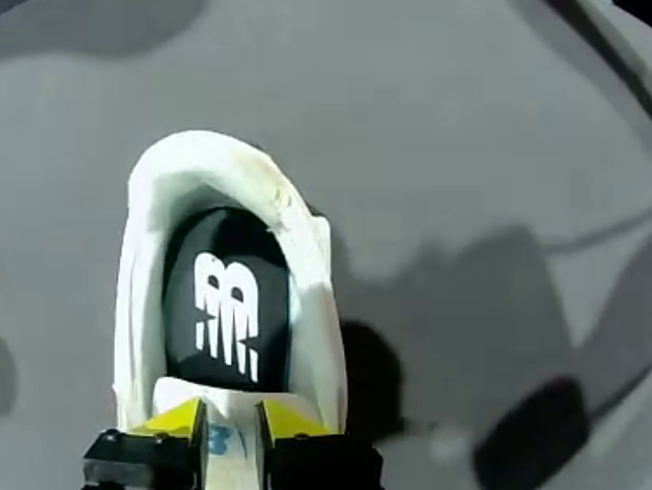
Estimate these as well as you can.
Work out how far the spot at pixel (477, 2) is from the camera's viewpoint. It's roughly 260 mm from the lens.
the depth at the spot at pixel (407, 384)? That's 202 mm.
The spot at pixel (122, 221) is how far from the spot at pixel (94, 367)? Approximately 96 mm.
